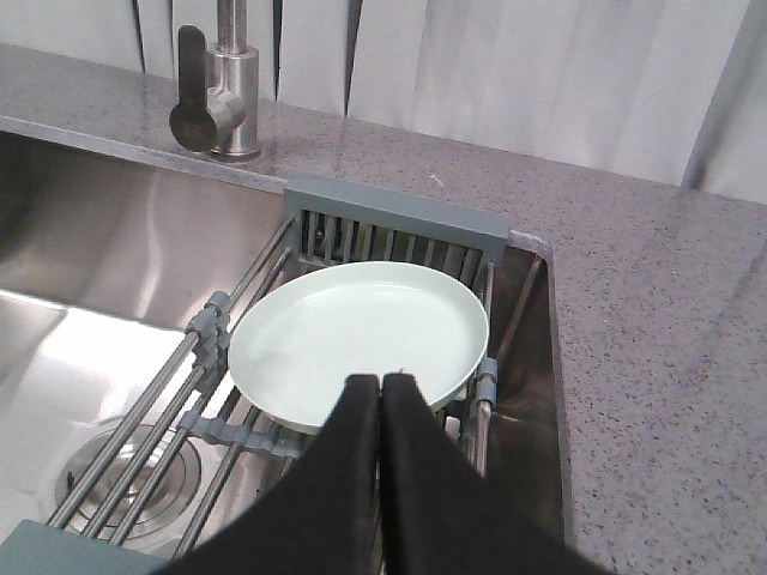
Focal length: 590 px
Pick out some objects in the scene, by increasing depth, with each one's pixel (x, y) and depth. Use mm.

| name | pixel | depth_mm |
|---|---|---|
| white oval plate | [293, 355] | 430 |
| metal faucet | [216, 112] | 475 |
| gray dish rack | [325, 222] | 518 |
| stainless steel sink | [106, 262] | 593 |

